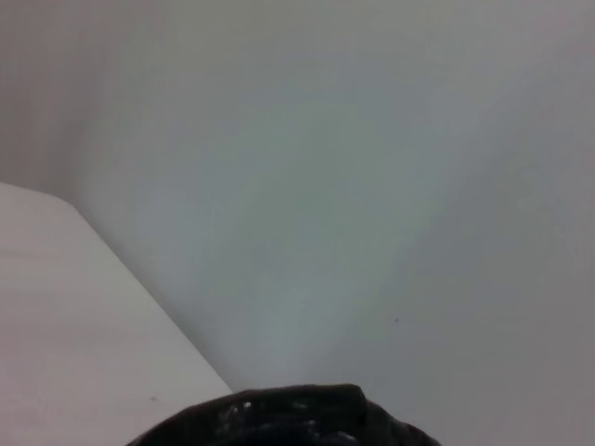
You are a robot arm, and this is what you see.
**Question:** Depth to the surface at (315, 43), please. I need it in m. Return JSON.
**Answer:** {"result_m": 0.534}

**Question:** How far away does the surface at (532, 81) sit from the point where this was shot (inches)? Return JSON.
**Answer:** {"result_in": 16.1}

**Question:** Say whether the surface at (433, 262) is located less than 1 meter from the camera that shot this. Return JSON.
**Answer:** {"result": true}

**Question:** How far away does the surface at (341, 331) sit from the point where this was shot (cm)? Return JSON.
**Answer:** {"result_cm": 48.2}

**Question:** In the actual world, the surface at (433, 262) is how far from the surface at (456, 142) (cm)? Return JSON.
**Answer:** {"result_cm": 9.5}

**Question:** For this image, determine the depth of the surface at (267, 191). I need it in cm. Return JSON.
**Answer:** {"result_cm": 55.4}

